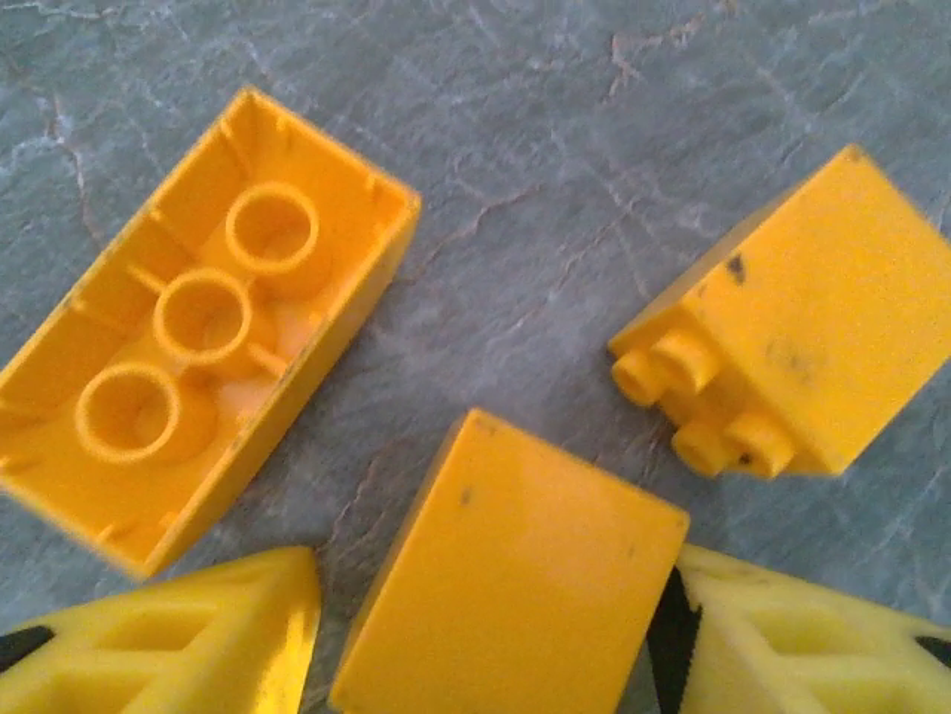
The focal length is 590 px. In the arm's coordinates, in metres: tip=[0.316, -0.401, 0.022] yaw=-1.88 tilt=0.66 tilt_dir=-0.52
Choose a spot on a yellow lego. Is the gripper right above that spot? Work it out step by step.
Yellow lego: pixel (800, 333)
Going straight down, the gripper lands at: (475, 574)
Gap right in the image ≈ 0.042 m
Gap up in the image ≈ 0.034 m
Image right, in the arm's axes = (cos(yaw), sin(yaw)) = (cos(-1.88), sin(-1.88)) = (-0.304, -0.953)
Image up, in the arm's axes = (-sin(yaw), cos(yaw)) = (0.953, -0.304)
Move = gap right × image right + gap up × image up = 0.042 × (-0.304, -0.953) + 0.034 × (0.953, -0.304) = (0.020, -0.050) m
Goal = tip + move = (0.316, -0.401) + (0.020, -0.050) = (0.336, -0.451) m
Length of the move = √(0.020² + (-0.050)²) = 0.054 m
Lined up (within 0.02 m)? 0.054 ≥ 0.02, so no
